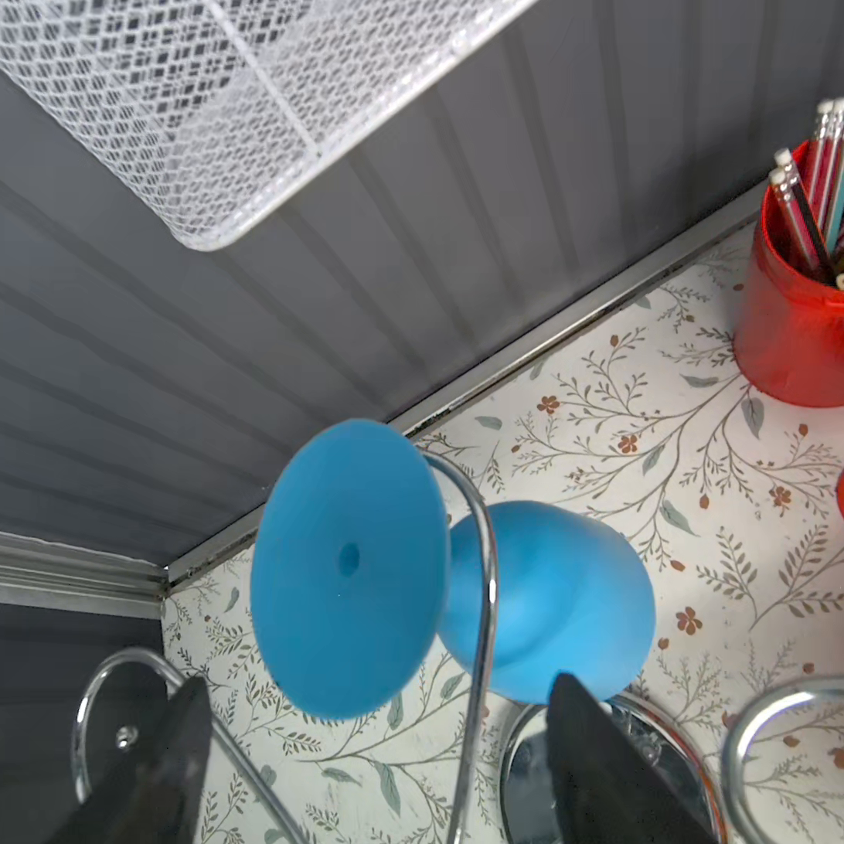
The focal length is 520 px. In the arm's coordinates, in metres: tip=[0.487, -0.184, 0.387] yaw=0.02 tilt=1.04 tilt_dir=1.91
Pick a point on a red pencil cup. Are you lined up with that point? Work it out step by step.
Red pencil cup: at (826, 342)
Where the gripper would land if it went straight down: (615, 707)
Gap right in the image ≈ 0.168 m
Gap up in the image ≈ 0.177 m
Image right, in the arm's axes = (cos(yaw), sin(yaw)) = (cos(0.02), sin(0.02)) = (1.000, 0.020)
Image up, in the arm's axes = (-sin(yaw), cos(yaw)) = (-0.020, 1.000)
Move = gap right · image right + gap up · image up = 0.168 · (1.000, 0.020) + 0.177 · (-0.020, 1.000) = (0.164, 0.180) m
Goal = tip + move = (0.487, -0.184) + (0.164, 0.180) = (0.651, -0.004) m
Length of the move = √(0.164² + 0.180²) = 0.244 m
Lined up (within 0.02 m)? 0.244 ≥ 0.02, so no
